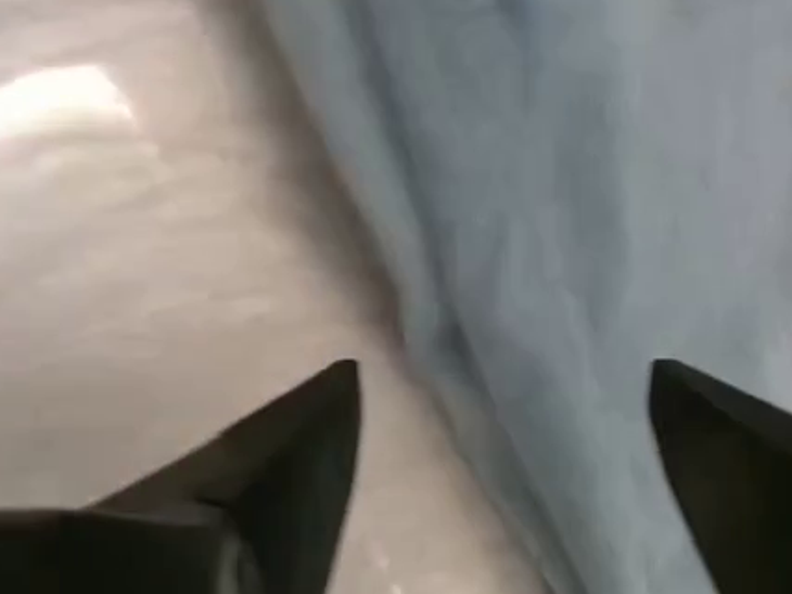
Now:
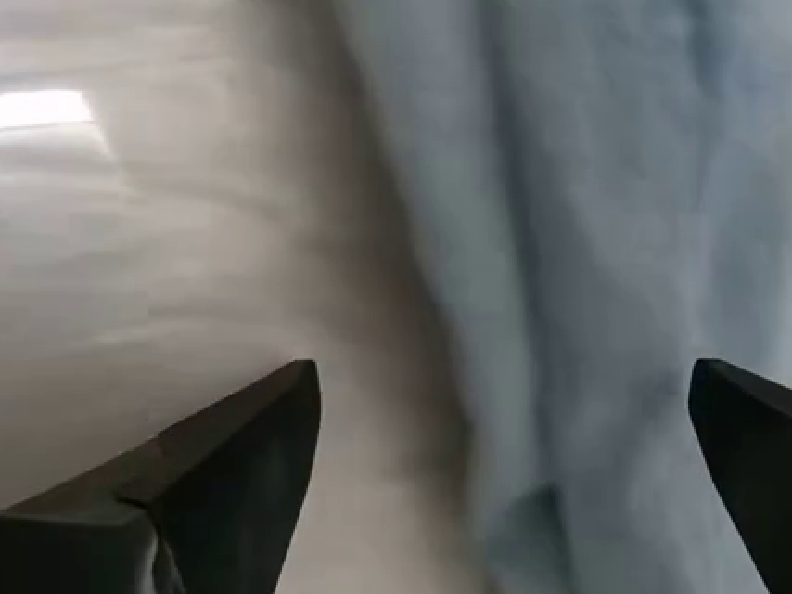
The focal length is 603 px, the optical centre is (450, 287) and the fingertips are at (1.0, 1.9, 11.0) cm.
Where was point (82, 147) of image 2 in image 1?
[113, 118]
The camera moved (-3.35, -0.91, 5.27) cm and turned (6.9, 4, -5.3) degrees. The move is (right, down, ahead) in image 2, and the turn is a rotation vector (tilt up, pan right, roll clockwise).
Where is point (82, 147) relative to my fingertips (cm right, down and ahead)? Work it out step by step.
Same point in image 1: (113, 118)
Lens distortion: small
With the camera's turn undone = (113, 118) rotated by (-6.9, -4, 5.3) degrees = (81, 156)
Parallax in y = 156 - 147 = 9 px, too small to triangulate
Depth ~ 9.6 cm
Right of the camera = (x - centre x) * depth / focal length = (82 - 450) * 9.6 / 603 = -5.9 cm
Down from the camera = (y - centre y) * depth / focal length = (147 - 287) * 9.6 / 603 = -2.2 cm
From the fingertips = (right, down, depth) - fingertips = (-5.9, -2.2, 9.6) - (1.0, 1.9, 11.0) = (-6.9, -4.1, -1.4) cm
Between the fingers? no
